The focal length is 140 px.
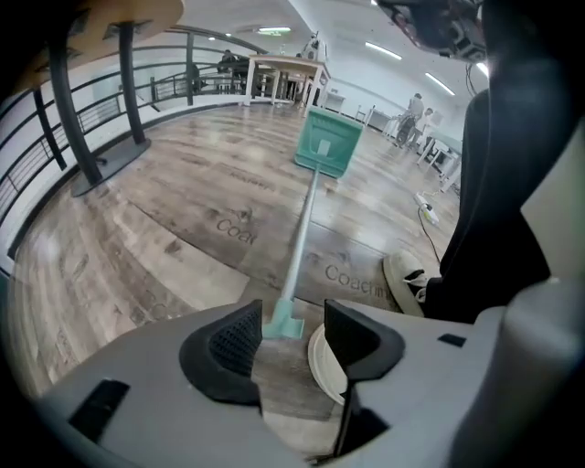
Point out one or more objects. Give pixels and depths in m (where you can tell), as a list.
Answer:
- pan (327, 143): 0.524 m
- cap (284, 324)

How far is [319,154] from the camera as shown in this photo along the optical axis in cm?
55.7

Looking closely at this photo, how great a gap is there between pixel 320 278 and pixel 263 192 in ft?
0.922

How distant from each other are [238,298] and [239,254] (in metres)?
0.085

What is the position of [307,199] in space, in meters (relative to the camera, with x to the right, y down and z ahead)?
(0.039, -0.096, 0.396)

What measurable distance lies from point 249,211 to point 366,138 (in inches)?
87.26

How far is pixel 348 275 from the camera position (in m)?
0.286

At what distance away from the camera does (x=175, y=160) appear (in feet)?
1.362

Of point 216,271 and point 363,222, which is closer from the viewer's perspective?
point 216,271

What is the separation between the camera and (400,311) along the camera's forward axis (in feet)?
0.822

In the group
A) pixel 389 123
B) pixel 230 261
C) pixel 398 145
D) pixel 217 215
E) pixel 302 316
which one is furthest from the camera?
pixel 389 123

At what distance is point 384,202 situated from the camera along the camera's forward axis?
1.764ft

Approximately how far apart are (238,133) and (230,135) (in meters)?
0.055

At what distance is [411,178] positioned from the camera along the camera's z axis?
1.019m

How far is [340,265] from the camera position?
0.298 meters

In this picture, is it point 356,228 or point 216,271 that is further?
point 356,228

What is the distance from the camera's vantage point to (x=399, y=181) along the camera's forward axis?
81.8 cm

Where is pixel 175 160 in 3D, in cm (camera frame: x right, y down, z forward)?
(-47.6, -28.8, 41.3)
